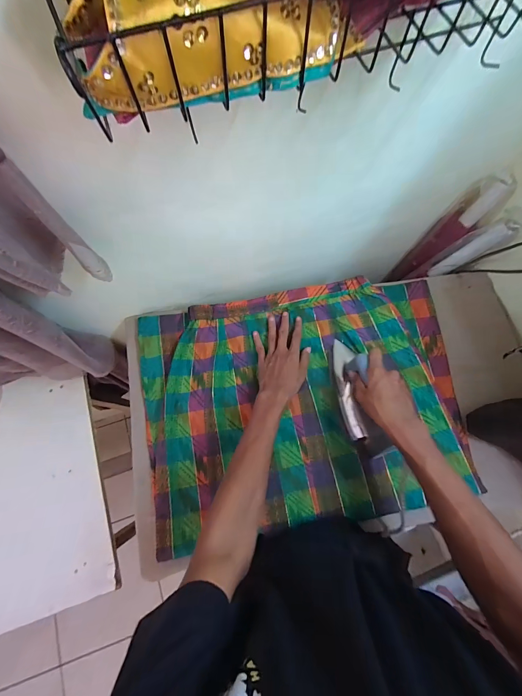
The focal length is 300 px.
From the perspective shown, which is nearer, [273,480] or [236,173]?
[236,173]

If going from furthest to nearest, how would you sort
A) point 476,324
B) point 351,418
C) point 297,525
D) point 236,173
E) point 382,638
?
point 476,324 → point 351,418 → point 297,525 → point 236,173 → point 382,638

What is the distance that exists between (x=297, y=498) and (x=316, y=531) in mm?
56

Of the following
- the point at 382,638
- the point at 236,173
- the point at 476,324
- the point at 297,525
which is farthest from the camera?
the point at 476,324

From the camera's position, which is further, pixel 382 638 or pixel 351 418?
pixel 351 418

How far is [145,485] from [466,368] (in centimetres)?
67.5

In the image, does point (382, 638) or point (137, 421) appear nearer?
point (382, 638)

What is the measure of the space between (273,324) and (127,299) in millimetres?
297

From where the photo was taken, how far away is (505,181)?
1.804 ft

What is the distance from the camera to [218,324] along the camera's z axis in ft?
2.024

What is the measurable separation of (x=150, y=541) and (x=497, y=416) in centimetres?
66.5

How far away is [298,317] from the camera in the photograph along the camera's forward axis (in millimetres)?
620

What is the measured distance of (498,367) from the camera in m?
0.601

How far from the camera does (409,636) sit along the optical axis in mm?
249

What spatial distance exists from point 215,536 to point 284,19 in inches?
17.43

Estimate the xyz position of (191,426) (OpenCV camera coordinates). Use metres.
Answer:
(-0.127, 0.142, 0.550)

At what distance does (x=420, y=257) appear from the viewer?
748mm

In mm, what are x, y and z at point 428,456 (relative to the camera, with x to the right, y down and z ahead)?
(224, 145, 405)

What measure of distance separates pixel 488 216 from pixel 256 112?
1.785 feet

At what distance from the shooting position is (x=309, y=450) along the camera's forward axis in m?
0.554

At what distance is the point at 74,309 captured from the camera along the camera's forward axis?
0.546m

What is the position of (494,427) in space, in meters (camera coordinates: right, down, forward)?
(0.445, 0.152, 0.579)

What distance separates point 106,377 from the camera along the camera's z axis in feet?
2.594
